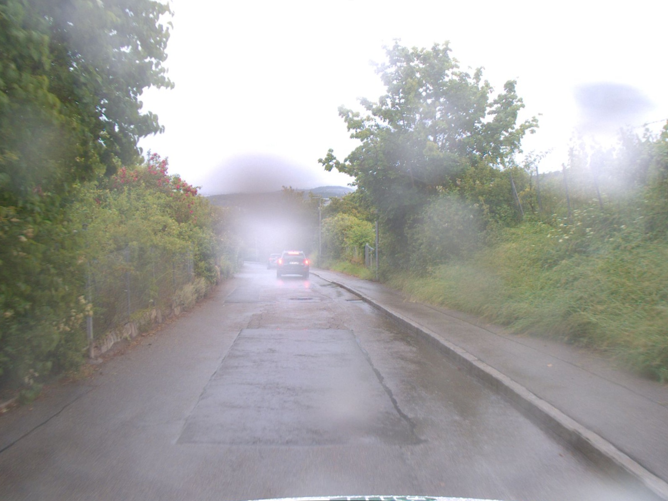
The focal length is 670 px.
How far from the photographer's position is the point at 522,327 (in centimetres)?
1053

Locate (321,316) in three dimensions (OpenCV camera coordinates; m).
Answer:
(-0.27, 1.39, 15.00)

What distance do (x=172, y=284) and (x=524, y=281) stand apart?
23.9 feet

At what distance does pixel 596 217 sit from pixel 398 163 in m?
12.7

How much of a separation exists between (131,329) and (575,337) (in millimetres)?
6678

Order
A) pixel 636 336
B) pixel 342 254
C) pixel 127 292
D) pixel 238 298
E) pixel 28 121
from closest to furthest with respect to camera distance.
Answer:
pixel 28 121
pixel 636 336
pixel 127 292
pixel 238 298
pixel 342 254

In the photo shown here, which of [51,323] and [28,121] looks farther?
[51,323]

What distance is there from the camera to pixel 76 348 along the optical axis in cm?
718

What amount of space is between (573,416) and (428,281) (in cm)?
1315

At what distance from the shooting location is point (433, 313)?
45.3 ft

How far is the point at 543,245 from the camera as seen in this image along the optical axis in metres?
15.1

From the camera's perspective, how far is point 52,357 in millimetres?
7237

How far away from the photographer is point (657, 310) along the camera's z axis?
7726 millimetres

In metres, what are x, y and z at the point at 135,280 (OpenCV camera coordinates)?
(-3.33, 0.48, 11.37)

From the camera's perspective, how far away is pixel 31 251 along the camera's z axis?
6.00 metres

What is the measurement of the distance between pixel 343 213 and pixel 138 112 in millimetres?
47696

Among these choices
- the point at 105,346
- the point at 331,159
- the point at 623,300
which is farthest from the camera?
the point at 331,159

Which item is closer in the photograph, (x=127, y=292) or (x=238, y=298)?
(x=127, y=292)

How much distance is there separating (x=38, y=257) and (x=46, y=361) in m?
1.60

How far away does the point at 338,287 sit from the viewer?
26.2 metres

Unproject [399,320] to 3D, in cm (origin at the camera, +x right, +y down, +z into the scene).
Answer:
(138, 139, 1403)

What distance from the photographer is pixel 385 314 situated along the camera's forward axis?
51.0 ft

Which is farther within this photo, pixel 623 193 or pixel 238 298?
pixel 238 298
